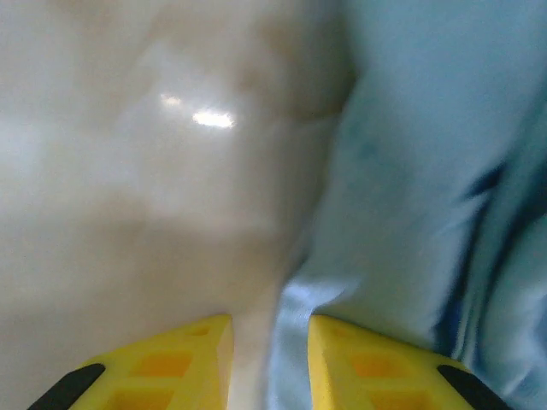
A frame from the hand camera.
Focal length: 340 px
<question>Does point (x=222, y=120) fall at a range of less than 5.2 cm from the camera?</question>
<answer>No</answer>
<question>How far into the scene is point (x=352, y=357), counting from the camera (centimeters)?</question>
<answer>About 6.9 cm</answer>
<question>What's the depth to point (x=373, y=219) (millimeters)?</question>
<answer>About 79 mm</answer>
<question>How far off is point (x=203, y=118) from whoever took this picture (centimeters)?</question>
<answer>About 7.1 cm</answer>
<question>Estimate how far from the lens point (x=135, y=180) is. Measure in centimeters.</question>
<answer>About 6.8 cm</answer>
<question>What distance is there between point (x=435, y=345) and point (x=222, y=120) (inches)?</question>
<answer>About 2.8 in</answer>
